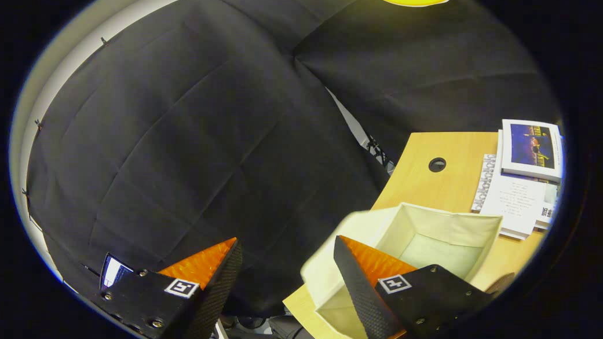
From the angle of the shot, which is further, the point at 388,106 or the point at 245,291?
the point at 245,291

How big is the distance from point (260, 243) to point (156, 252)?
1.668ft

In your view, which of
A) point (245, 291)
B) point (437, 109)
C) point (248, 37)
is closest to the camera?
point (437, 109)

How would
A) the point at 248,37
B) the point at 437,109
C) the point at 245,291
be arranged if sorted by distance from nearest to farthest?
the point at 437,109 → the point at 248,37 → the point at 245,291

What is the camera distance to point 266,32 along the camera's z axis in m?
0.66

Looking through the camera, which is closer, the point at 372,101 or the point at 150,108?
the point at 150,108

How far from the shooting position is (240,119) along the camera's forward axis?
2.322 feet

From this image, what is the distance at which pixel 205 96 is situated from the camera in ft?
2.08

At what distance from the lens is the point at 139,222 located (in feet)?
1.81

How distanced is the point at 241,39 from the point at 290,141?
23.75 inches

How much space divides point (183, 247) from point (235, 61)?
0.96m

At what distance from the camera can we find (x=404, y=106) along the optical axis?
621mm

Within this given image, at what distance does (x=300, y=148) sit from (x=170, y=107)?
0.59 m

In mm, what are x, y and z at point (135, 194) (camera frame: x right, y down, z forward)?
(-664, 121, 542)

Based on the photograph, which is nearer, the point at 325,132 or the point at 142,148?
the point at 142,148

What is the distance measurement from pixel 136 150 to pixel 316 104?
0.81 meters

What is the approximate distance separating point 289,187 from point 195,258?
0.75 m

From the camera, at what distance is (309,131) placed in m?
0.83

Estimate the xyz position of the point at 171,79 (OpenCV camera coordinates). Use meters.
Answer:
(-0.524, -0.422, 0.555)

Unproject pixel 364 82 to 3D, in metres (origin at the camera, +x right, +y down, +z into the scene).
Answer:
(0.256, -0.396, 0.659)

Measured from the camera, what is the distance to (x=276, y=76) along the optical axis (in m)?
0.73

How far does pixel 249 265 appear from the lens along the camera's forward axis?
811 mm

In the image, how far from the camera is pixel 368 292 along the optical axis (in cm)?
7.1
